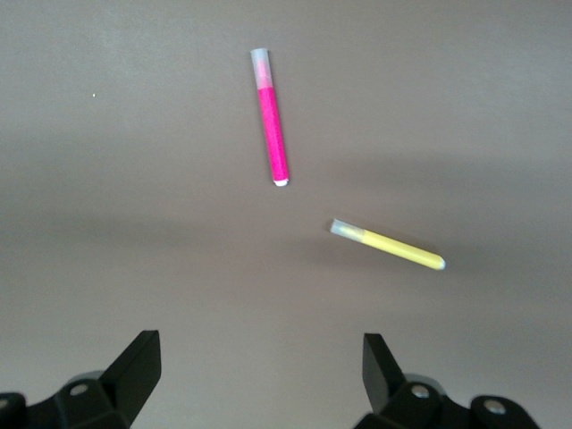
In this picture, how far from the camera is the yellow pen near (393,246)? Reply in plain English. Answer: The yellow pen near (393,246) is at a depth of 38.2 centimetres.
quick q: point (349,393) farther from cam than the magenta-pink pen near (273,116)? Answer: Yes.
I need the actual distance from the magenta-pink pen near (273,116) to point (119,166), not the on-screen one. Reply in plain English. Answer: The Euclidean distance from the magenta-pink pen near (273,116) to point (119,166) measures 17.7 centimetres.
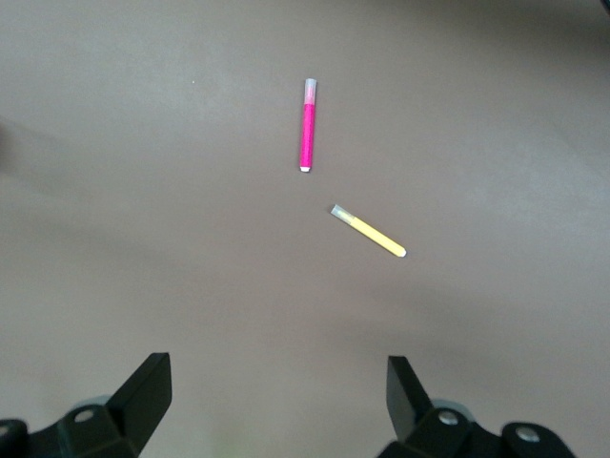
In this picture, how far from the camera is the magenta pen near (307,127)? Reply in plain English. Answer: The magenta pen near (307,127) is at a depth of 54.6 centimetres.
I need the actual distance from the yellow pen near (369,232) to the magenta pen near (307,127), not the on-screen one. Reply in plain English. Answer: The Euclidean distance from the yellow pen near (369,232) to the magenta pen near (307,127) measures 18.4 centimetres.
